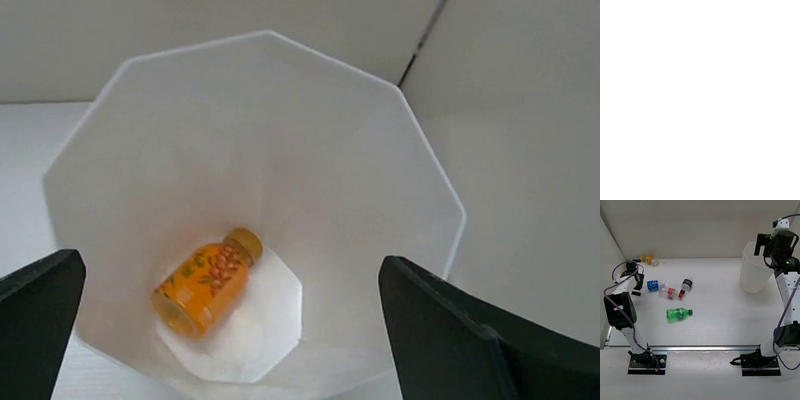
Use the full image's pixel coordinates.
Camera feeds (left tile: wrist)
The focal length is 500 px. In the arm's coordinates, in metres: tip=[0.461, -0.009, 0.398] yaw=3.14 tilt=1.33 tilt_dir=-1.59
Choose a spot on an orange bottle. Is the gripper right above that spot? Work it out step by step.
Orange bottle: at (206, 286)
Going straight down, the gripper lands at: (219, 389)
Error right in the picture ~ -0.014 m
Error up in the picture ~ 0.080 m
Picture right, in the arm's axes = (cos(yaw), sin(yaw)) = (cos(3.14), sin(3.14)) = (-1.000, 0.002)
Picture up, in the arm's axes = (-sin(yaw), cos(yaw)) = (-0.002, -1.000)
Move = error right * picture right + error up * picture up = -0.014 * (-1.000, 0.002) + 0.080 * (-0.002, -1.000) = (0.014, -0.080) m
New position = tip + move = (0.461, -0.009) + (0.014, -0.080) = (0.475, -0.089) m
Length of the move = sqrt(0.014**2 + (-0.080)**2) = 0.081 m
Lined up (within 0.02 m)? 0.081 >= 0.02, so no
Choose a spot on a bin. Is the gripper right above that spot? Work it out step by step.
Bin: at (264, 38)
Going straight down, the gripper lands at: (219, 389)
Error right in the picture ~ 0.020 m
Error up in the picture ~ 0.177 m
Picture right, in the arm's axes = (cos(yaw), sin(yaw)) = (cos(3.14), sin(3.14)) = (-1.000, 0.002)
Picture up, in the arm's axes = (-sin(yaw), cos(yaw)) = (-0.002, -1.000)
Move = error right * picture right + error up * picture up = 0.020 * (-1.000, 0.002) + 0.177 * (-0.002, -1.000) = (-0.020, -0.177) m
New position = tip + move = (0.461, -0.009) + (-0.020, -0.177) = (0.441, -0.186) m
Length of the move = sqrt((-0.020)**2 + (-0.177)**2) = 0.178 m
Lined up (within 0.02 m)? 0.178 >= 0.02, so no
